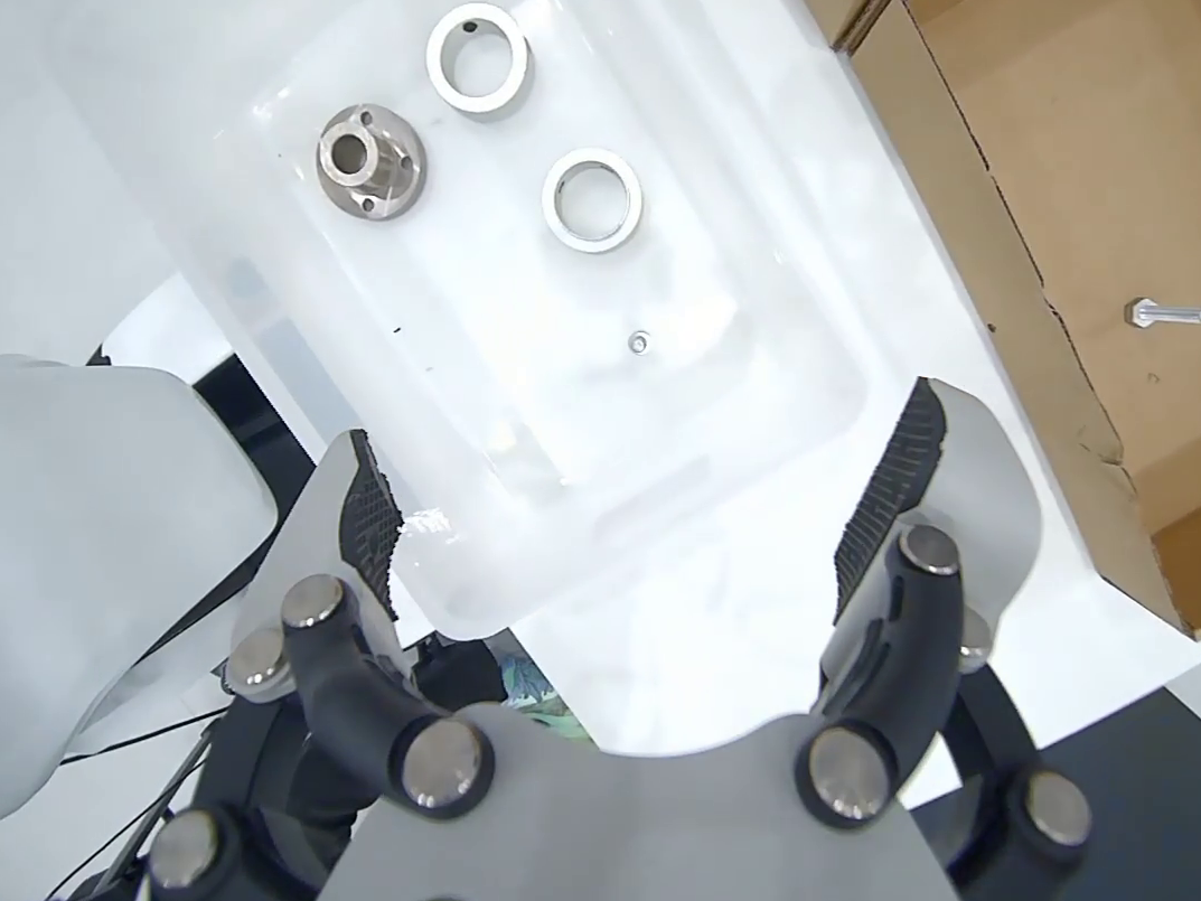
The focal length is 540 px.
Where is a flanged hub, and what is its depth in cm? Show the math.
Position in the image: (372, 162)
Opposite edges: (371, 104), (371, 219)
Size in the image = 219 - 104 = 115 px
Actual size ~ 5.5 cm
Depth = focal length * actual size / size in the image = 540 * 5.5 / 115 = 25.8 cm
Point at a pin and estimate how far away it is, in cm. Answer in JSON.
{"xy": [1171, 313], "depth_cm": 25.4}
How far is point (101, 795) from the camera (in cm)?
116.3
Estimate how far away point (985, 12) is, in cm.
24.0
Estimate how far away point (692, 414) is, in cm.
29.4
